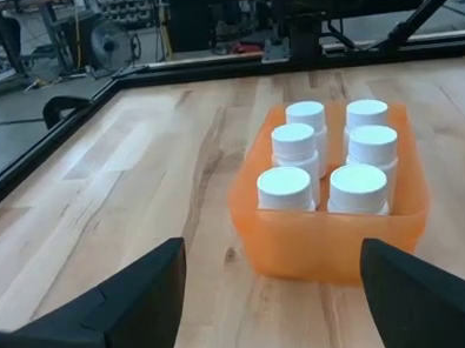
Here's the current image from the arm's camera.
what's the side-to-side gap from the fingers to the placed bottle at (305, 113)
Tell me briefly. Probably 0.050 metres to the right.
what's the side-to-side gap from the fingers to the basket at (303, 245)
Tell me briefly. Probably 0.033 metres to the right.
Determine the axial distance between the fingertips and the basket at (303, 245). Tell me briefly. 0.136 metres forward.
